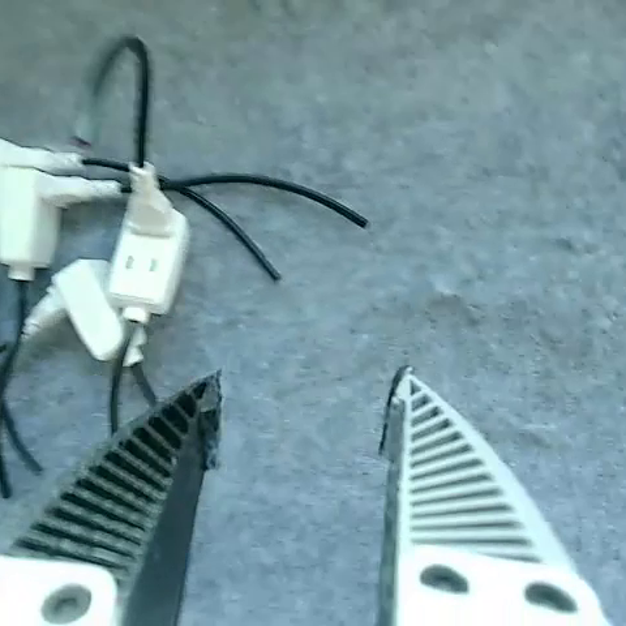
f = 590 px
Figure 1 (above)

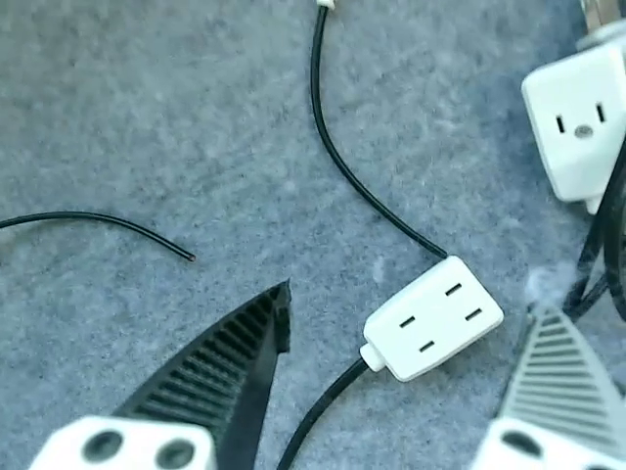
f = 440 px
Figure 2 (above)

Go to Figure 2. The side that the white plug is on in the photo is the right.
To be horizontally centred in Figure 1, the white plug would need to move right.
